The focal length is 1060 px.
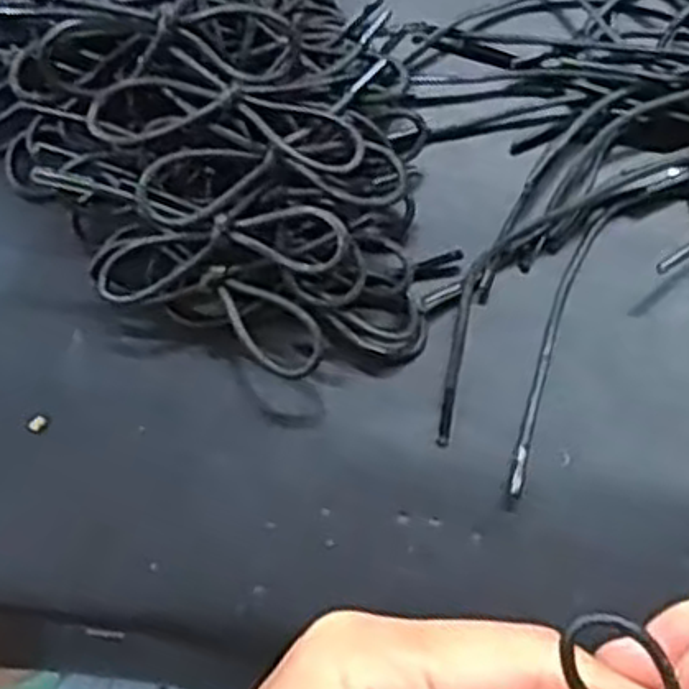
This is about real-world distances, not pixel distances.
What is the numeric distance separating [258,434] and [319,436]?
0.017 m

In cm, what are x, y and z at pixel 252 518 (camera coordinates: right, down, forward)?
(-2.4, 4.6, 29.0)

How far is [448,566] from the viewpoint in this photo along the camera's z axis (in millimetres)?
286

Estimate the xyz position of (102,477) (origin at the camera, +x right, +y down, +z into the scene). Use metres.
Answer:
(-0.065, 0.035, 0.296)

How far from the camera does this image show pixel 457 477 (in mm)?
291

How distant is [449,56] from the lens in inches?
13.05

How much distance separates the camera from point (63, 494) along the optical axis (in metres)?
0.296

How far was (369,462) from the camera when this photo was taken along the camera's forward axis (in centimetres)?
29.4

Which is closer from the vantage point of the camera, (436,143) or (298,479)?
(298,479)

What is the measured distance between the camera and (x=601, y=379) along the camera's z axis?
0.978 ft

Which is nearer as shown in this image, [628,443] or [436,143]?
[628,443]

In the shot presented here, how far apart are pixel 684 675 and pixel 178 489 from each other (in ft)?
0.485

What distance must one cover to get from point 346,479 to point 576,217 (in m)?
0.103

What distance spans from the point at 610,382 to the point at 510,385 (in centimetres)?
2.9

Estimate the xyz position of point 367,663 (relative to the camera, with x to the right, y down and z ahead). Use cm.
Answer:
(0.5, 5.7, 19.6)

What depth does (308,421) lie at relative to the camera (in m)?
0.298

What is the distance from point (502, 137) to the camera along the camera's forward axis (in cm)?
32.2

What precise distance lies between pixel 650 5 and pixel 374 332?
14.8 cm

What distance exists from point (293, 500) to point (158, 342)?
0.059 meters

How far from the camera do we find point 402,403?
0.982 ft
